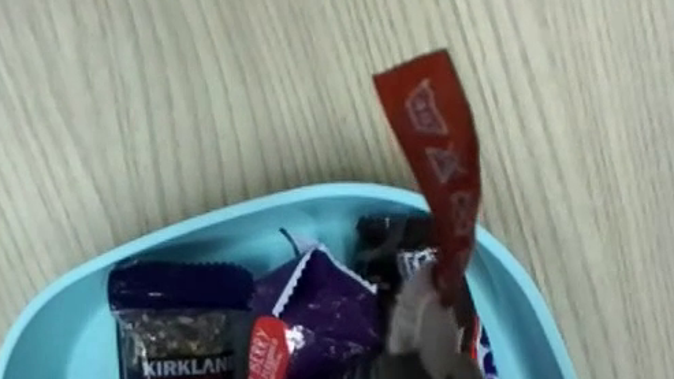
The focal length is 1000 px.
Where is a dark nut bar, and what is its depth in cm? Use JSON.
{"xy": [186, 367], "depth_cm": 32.2}
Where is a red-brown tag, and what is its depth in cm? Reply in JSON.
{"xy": [439, 155], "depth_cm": 17.2}
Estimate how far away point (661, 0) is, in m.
0.287
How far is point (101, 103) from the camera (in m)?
0.327
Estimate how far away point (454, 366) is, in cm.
16.4
